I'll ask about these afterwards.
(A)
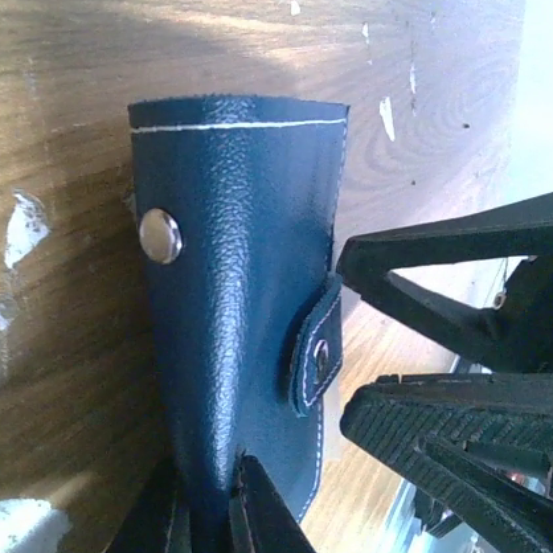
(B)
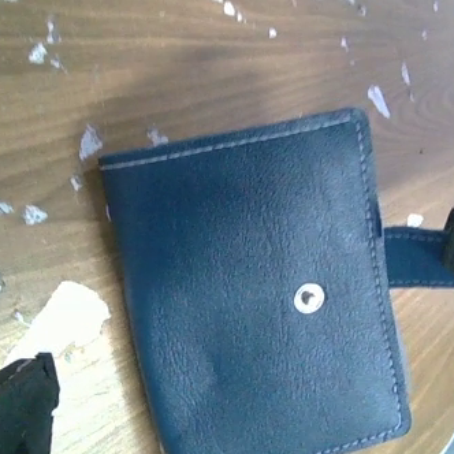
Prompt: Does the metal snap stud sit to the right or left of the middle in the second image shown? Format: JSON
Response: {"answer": "right"}

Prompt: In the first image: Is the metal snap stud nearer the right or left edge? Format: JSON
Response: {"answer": "left"}

